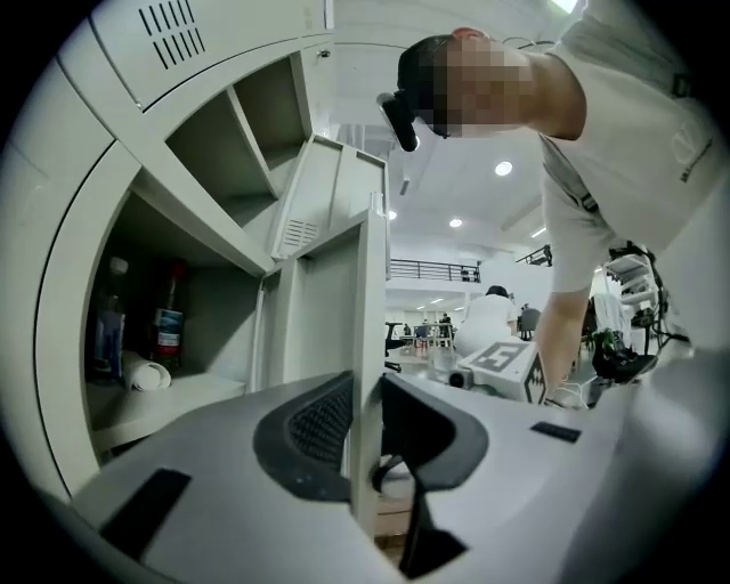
The range offset of the spot at [251, 233] beyond the spot at [256, 350] is 4.1 inches.
The spot at [363, 165] sits 18.1 inches from the camera.
The actual distance between the spot at [251, 233] and the spot at [256, 350] is close to 10.7 inches.
When the spot at [337, 180] and the spot at [398, 154] are compared by distance to the camera, the closer is the spot at [337, 180].
